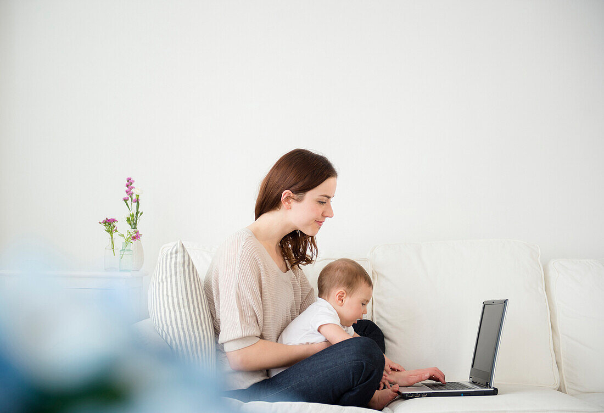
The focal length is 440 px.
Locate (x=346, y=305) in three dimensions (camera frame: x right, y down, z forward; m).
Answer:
(0.14, 0.32, 1.40)

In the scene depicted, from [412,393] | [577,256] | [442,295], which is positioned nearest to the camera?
[412,393]

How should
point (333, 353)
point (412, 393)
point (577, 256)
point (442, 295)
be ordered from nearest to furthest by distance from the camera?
point (333, 353) → point (412, 393) → point (442, 295) → point (577, 256)

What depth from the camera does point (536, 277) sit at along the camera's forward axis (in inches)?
66.6

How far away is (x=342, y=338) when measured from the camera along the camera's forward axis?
3.98 feet

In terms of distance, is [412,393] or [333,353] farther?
[412,393]

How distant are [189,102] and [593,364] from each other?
2051mm

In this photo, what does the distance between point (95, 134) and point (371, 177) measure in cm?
142

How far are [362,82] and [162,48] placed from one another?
1.03m

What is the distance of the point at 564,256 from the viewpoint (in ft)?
6.64

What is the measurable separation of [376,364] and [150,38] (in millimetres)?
1980

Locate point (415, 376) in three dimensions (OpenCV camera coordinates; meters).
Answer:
(0.35, 0.53, 1.36)

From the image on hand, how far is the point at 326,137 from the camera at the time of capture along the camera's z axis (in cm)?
213

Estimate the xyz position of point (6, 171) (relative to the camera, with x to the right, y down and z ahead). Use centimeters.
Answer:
(-151, -18, 224)

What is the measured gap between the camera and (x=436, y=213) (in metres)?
2.06

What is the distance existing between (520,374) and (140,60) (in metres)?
2.21

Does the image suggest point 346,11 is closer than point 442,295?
No

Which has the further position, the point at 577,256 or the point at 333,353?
the point at 577,256

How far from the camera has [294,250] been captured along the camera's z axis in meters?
1.47

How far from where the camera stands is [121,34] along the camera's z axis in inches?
88.9

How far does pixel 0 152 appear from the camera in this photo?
2.24 m

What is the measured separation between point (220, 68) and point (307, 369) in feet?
5.40

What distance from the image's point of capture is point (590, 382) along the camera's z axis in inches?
60.7
